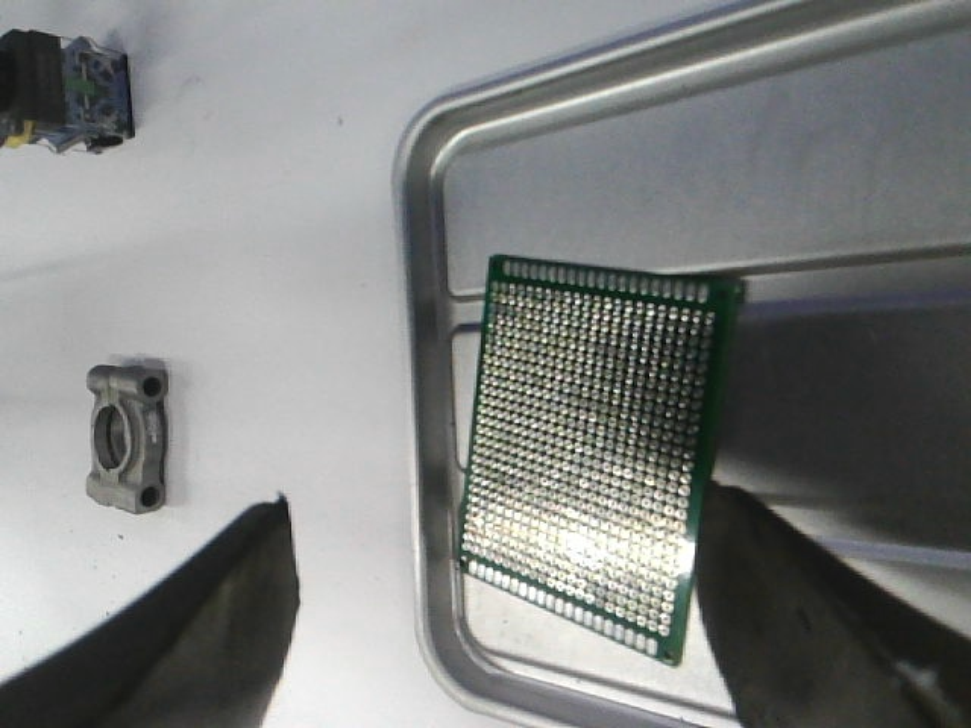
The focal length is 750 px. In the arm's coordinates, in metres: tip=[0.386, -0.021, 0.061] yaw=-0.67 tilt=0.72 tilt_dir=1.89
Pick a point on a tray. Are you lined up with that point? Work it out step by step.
Tray: at (780, 144)
Where the gripper would land, going straight down: (649, 495)
Offset right in the image ≈ 0.029 m
Offset up in the image ≈ 0.069 m
Image right, in the arm's axes = (cos(yaw), sin(yaw)) = (cos(-0.67), sin(-0.67)) = (0.784, -0.621)
Image up, in the arm's axes = (-sin(yaw), cos(yaw)) = (0.621, 0.784)
Move = offset right × image right + offset up × image up = 0.029 × (0.784, -0.621) + 0.069 × (0.621, 0.784) = (0.066, 0.036) m
New position = tip + move = (0.386, -0.021) + (0.066, 0.036) = (0.452, 0.015) m
Length of the move = √(0.066² + 0.036²) = 0.075 m
Lined up (within 0.02 m)? 0.075 ≥ 0.02, so no
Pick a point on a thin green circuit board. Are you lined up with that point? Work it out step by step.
Thin green circuit board: at (598, 387)
Where the gripper would land, going straight down: (649, 495)
Offset right in the image ≈ -0.010 m
Offset up in the image ≈ 0.023 m
Image right, in the arm's axes = (cos(yaw), sin(yaw)) = (cos(-0.67), sin(-0.67)) = (0.784, -0.621)
Image up, in the arm's axes = (-sin(yaw), cos(yaw)) = (0.621, 0.784)
Move = offset right × image right + offset up × image up = -0.010 × (0.784, -0.621) + 0.023 × (0.621, 0.784) = (0.006, 0.024) m
New position = tip + move = (0.386, -0.021) + (0.006, 0.024) = (0.392, 0.003) m
Length of the move = √(0.006² + 0.024²) = 0.025 m
Lined up (within 0.02 m)? 0.025 ≥ 0.02, so no
